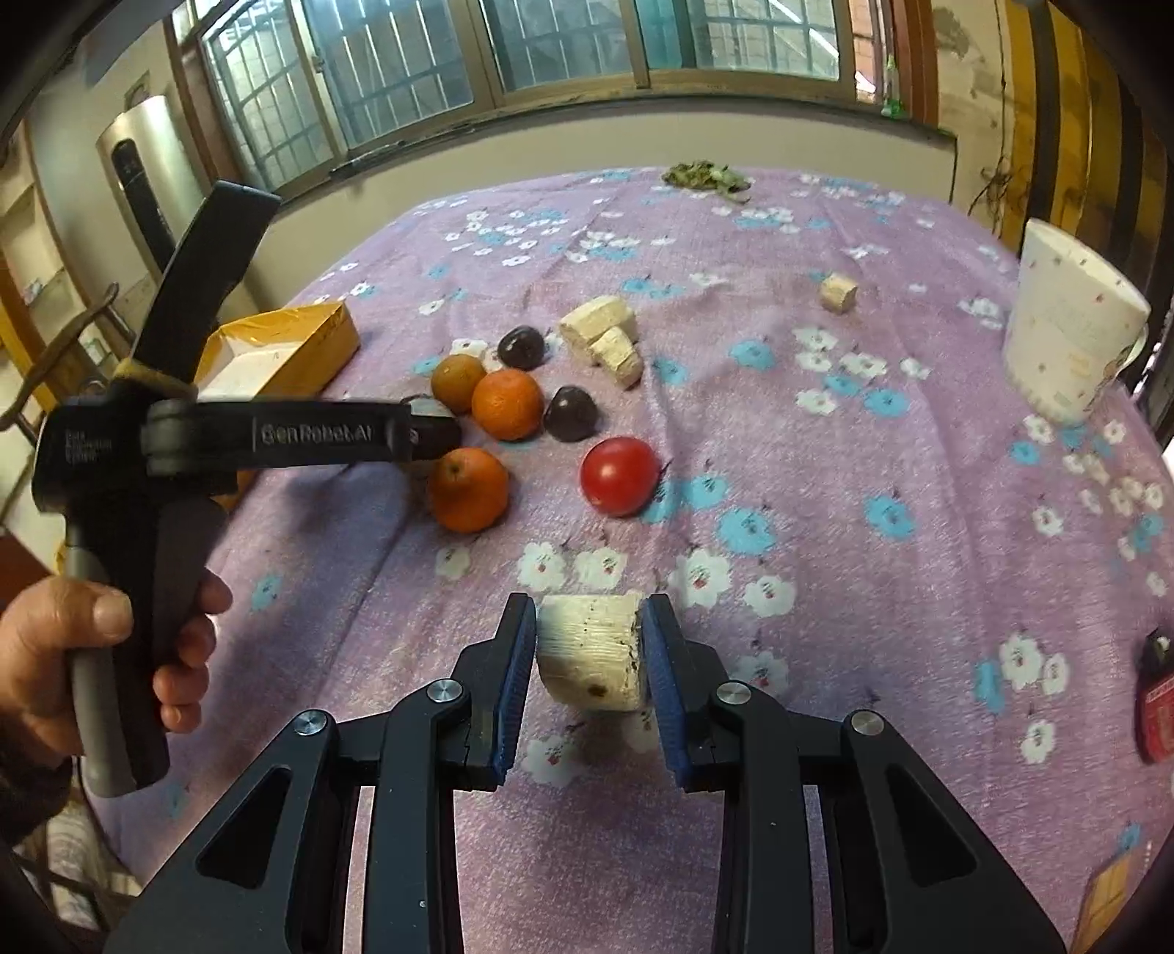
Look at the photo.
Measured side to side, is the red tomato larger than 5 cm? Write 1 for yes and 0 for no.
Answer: 0
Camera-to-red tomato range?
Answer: 16.3 cm
